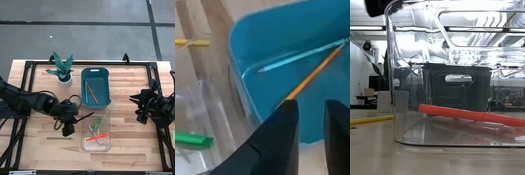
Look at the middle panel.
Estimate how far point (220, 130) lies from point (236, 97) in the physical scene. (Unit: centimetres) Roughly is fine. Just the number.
6

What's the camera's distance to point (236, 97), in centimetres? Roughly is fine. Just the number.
53

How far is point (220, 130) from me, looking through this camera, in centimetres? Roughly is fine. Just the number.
50

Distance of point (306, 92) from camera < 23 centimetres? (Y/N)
N.

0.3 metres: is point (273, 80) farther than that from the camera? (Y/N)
Y.

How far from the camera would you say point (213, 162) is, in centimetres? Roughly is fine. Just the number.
48

